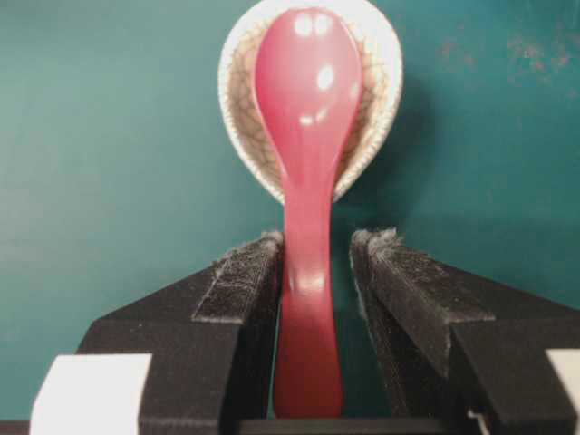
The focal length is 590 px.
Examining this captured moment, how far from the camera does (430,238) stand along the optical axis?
0.197 metres

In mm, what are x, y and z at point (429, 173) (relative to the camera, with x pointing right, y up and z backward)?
(51, 19, -209)

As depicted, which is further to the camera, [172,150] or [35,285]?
[172,150]

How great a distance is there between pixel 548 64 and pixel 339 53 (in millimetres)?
89

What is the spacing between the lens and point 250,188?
0.211 m

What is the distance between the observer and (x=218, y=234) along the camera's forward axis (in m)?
0.203

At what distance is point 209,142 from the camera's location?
0.725 feet

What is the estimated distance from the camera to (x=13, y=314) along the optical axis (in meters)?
0.194

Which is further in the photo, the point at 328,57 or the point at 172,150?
the point at 172,150

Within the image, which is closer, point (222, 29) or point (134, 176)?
point (134, 176)

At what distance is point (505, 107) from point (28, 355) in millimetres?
187

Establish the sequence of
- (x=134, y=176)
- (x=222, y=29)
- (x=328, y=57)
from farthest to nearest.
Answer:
(x=222, y=29), (x=134, y=176), (x=328, y=57)

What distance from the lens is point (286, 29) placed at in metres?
0.202

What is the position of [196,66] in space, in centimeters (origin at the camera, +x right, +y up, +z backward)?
(-3.6, 6.4, -23.8)

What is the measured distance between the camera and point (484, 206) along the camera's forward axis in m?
0.201

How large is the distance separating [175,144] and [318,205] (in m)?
0.076

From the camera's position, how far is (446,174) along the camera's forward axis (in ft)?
0.683

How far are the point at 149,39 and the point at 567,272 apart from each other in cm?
18.3

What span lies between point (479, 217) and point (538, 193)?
0.023 metres

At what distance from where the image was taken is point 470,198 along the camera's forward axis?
0.667ft

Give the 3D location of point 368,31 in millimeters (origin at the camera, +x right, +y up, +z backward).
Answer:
(29, 69, -207)

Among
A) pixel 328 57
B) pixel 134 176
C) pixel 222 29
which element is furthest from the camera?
pixel 222 29

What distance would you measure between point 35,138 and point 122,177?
0.041 meters
